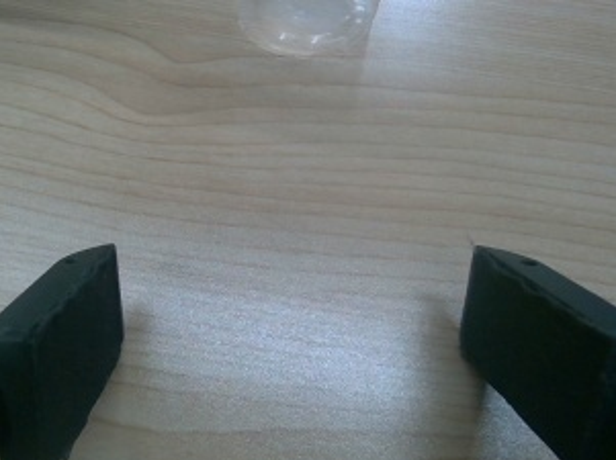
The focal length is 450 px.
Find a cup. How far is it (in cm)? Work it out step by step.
Pixel: (308, 23)
Edge pixels: (242, 28), (369, 28)
Apparent size = 369 − 242 = 127 px
True size ≈ 4.5 cm
Depth = focal length × true size ÷ apparent size = 450 × 4.5 ÷ 127 = 15.9 cm
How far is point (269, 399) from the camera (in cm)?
9.7
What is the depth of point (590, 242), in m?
0.12
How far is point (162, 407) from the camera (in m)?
0.10
